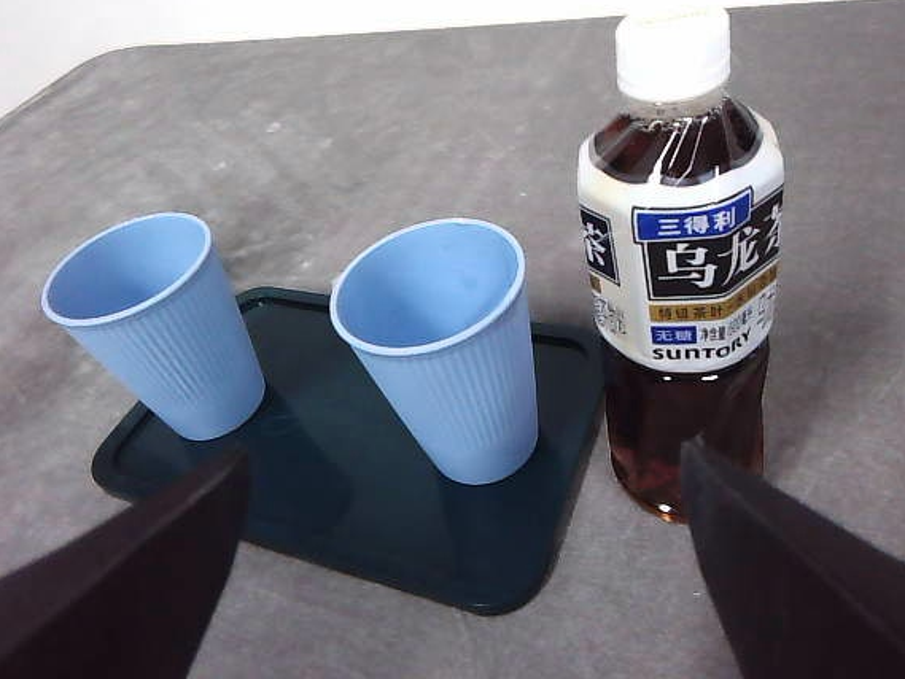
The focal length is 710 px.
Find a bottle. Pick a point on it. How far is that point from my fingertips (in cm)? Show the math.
Where the fingertips would meet: pixel (470, 467), depth ≈ 12.3 cm
Bottle: pixel (683, 174), depth ≈ 20.3 cm
Forward = object depth − fingertip depth = 20.3 − 12.3 = 8.0 cm
Right of the fingertips ≈ 6.1 cm
Down from the fingertips ≈ -6.4 cm
Distance = √(forward² + right² + down²) = √(8.0² + 6.1² + (-6.4)²) = 11.9 cm
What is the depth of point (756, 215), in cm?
21.0
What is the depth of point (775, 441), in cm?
32.9
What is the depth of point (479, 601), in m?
0.30
